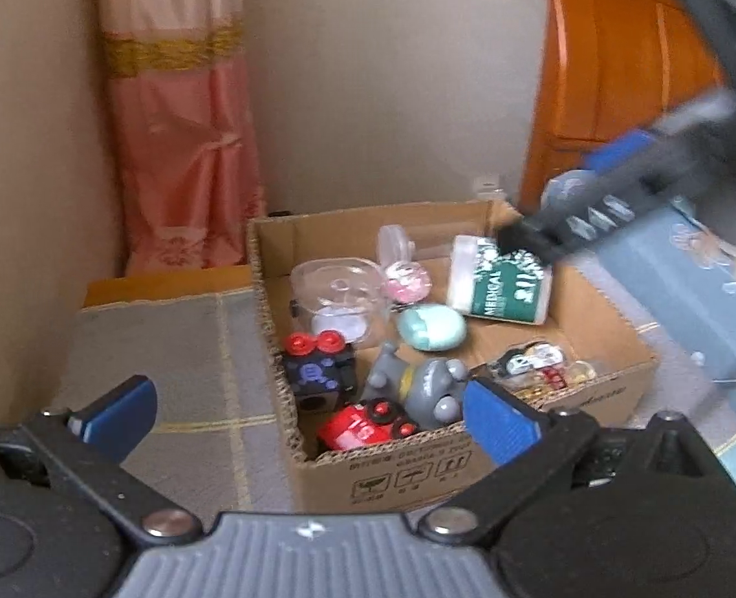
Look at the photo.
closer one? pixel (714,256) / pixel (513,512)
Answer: That's pixel (513,512).
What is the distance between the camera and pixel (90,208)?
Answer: Approximately 0.568 m.
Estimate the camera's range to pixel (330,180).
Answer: Approximately 1.125 m.
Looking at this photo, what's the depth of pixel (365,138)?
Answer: Pixel (365,138) sits about 1.088 m away.
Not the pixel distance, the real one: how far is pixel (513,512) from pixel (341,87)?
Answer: Straight line: 1.061 m.
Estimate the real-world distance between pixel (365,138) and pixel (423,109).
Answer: Looks like 0.160 m.
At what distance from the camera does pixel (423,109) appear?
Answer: 1.086 m, roughly.
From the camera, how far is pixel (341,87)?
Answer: Depth: 0.999 m.
